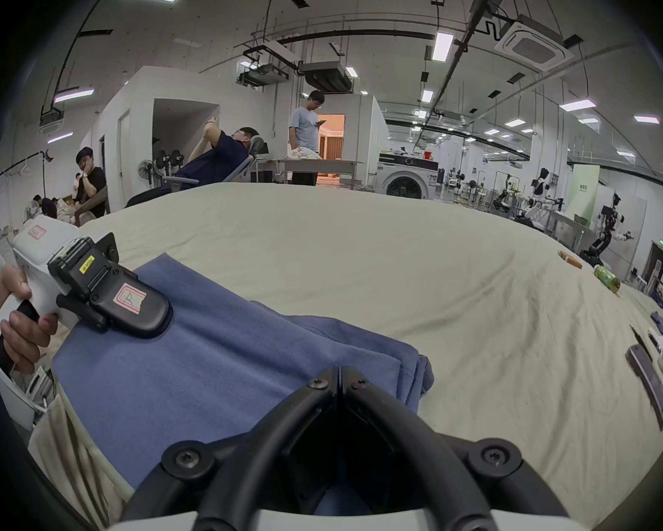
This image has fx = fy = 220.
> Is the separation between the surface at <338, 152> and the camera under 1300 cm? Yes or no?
yes
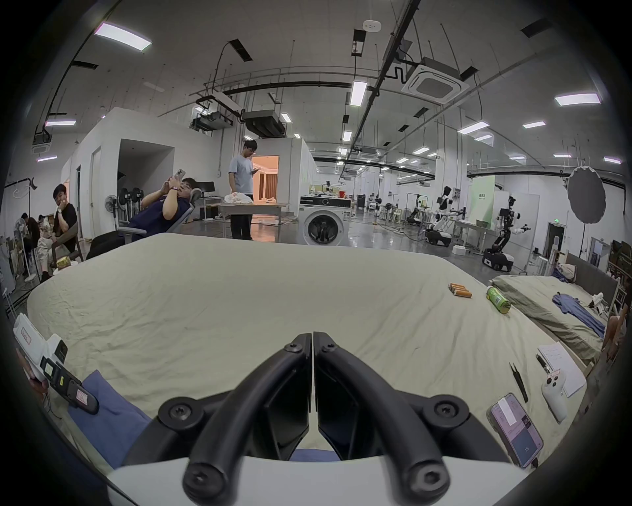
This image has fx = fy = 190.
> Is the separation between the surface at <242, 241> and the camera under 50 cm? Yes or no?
no
